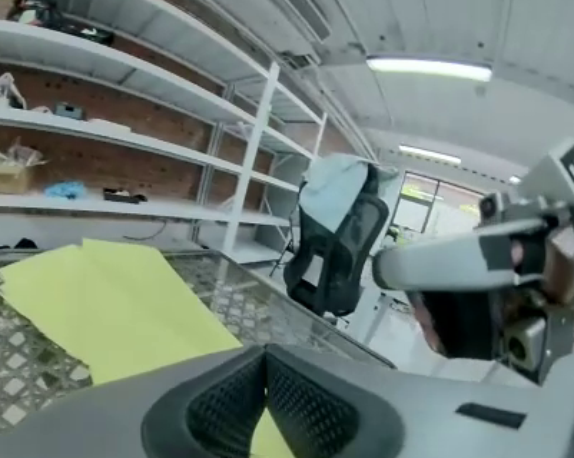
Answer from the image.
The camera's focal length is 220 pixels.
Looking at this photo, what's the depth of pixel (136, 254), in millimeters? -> About 435 millimeters.
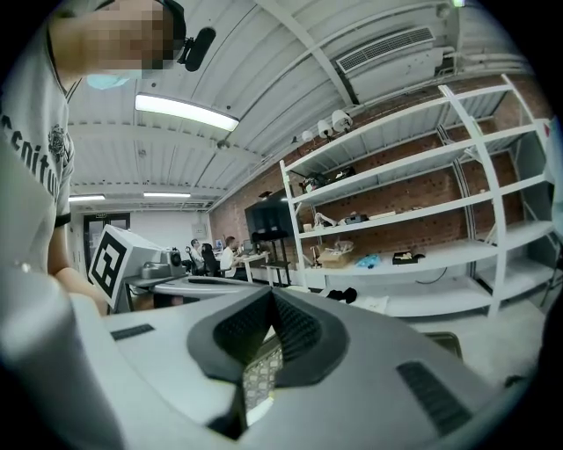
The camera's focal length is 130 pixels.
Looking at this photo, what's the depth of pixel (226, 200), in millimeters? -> About 4108 millimeters.
